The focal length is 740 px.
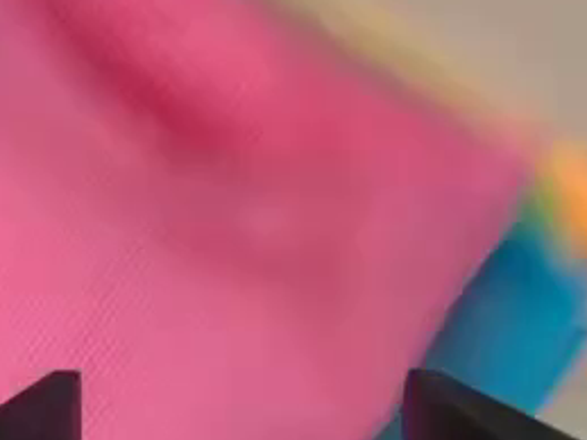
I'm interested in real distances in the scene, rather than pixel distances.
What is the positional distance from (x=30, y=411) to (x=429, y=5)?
0.650 ft

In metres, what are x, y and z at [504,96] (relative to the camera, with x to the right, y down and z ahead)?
(0.063, -0.037, 0.239)

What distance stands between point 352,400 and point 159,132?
7.7cm

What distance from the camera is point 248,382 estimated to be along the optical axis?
15.4 centimetres

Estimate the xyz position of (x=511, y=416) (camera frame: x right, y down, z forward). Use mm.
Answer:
(26, 24, 93)

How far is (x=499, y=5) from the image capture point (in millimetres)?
241

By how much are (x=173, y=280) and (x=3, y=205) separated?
0.156 ft

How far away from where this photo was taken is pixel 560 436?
87 mm

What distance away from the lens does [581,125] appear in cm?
23.5

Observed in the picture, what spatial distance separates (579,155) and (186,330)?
138 millimetres

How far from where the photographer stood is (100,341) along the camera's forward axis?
0.530 feet

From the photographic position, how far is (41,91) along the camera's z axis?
178 mm

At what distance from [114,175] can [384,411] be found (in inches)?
3.20

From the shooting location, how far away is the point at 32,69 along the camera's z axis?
0.180 metres

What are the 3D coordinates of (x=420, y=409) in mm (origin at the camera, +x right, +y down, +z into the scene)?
(17, 26, 104)

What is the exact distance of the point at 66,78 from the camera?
0.589 ft

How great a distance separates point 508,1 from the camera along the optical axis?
0.241 m

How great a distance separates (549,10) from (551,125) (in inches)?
1.38
